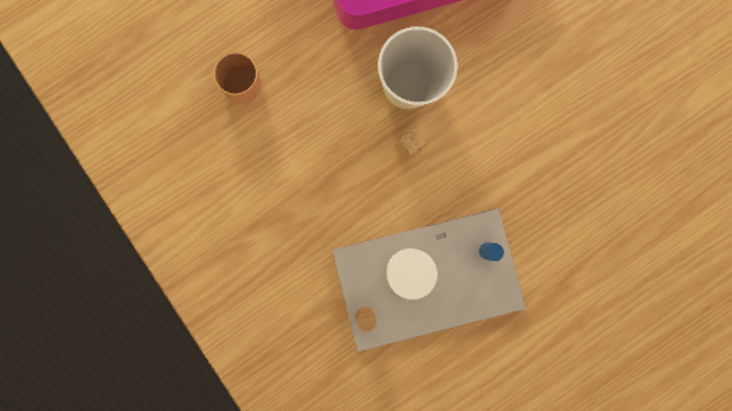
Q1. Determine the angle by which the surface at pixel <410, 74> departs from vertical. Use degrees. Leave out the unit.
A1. 90

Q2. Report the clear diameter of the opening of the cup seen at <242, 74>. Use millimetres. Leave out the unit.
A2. 43

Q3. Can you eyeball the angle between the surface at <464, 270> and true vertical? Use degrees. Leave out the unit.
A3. 90

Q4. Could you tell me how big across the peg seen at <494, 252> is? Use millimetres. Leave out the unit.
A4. 19

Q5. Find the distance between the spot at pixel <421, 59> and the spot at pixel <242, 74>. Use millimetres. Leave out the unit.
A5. 203

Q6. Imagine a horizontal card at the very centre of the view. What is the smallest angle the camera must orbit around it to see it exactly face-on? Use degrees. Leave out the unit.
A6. 3

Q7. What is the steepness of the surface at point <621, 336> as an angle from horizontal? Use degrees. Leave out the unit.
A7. 0

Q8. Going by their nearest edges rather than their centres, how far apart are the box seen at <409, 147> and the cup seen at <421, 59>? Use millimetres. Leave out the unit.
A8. 23

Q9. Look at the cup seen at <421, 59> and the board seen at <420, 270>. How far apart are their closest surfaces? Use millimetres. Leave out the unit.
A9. 131

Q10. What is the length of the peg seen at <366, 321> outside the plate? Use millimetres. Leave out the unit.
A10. 51

